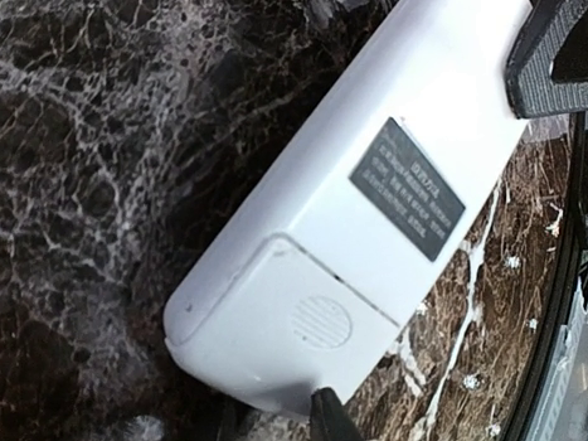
- lateral correction for the black printed label (millimetres; use signs: + is right): 26
- forward reach from fingertips to the black printed label (millimetres): 20
